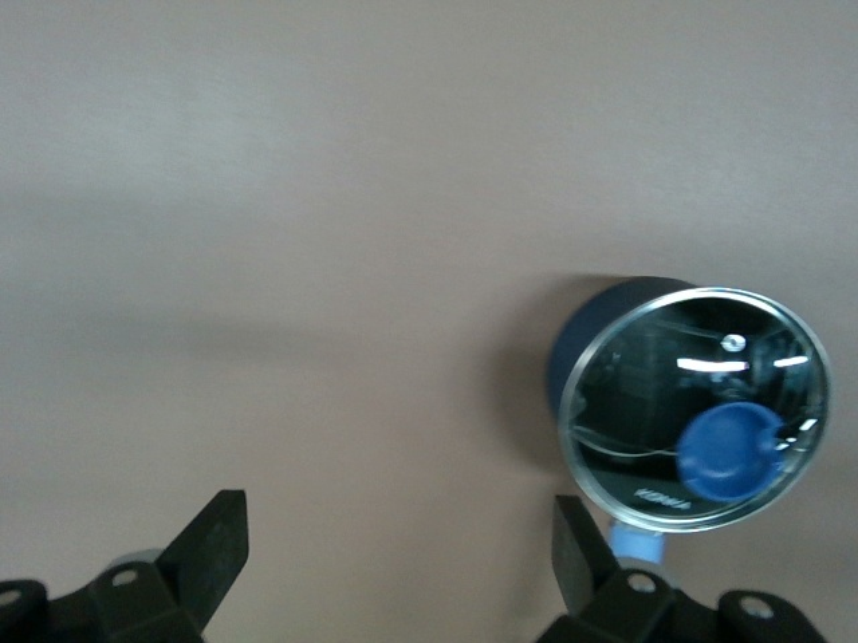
* **the pot at column 574, row 351 fingertip range (cm):** 21.4
